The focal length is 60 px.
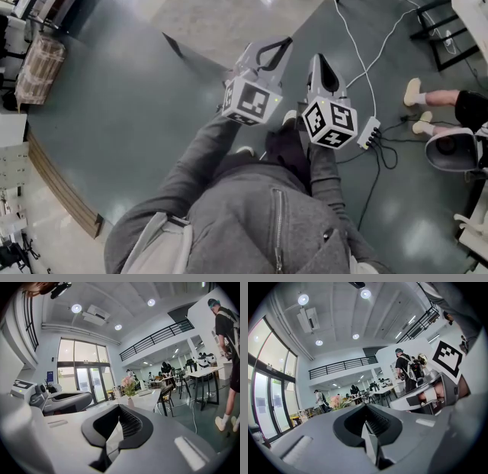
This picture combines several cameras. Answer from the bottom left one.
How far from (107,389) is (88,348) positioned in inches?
122.60

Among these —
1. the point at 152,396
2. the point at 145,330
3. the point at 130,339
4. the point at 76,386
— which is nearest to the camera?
the point at 152,396

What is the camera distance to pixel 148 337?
11.127ft

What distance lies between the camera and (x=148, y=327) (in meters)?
3.208

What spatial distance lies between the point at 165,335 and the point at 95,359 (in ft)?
16.097

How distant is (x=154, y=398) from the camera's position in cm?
60.4

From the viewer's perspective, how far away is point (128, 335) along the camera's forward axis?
436.6 centimetres

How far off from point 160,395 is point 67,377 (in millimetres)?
3698

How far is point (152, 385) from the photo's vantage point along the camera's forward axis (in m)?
3.982

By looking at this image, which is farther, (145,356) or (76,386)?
(145,356)

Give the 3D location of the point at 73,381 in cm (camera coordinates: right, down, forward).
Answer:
(-241.6, 18.0, 260.9)

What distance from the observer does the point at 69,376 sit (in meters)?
2.512

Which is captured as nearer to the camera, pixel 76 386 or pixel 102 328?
pixel 76 386

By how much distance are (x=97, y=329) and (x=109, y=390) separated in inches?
189.28

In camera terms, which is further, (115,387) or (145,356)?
(145,356)

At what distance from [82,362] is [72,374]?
32.88 inches

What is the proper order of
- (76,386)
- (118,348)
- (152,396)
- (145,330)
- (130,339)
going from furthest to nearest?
(118,348), (130,339), (145,330), (76,386), (152,396)

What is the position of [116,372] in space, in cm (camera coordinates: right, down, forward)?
(-23.8, -40.3, 445.5)

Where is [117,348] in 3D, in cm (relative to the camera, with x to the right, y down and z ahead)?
(-22.1, -276.3, 517.1)

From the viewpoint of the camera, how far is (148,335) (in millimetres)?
3326

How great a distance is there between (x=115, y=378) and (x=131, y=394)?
382.3cm

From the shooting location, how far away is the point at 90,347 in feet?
11.980

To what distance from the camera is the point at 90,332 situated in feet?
10.099
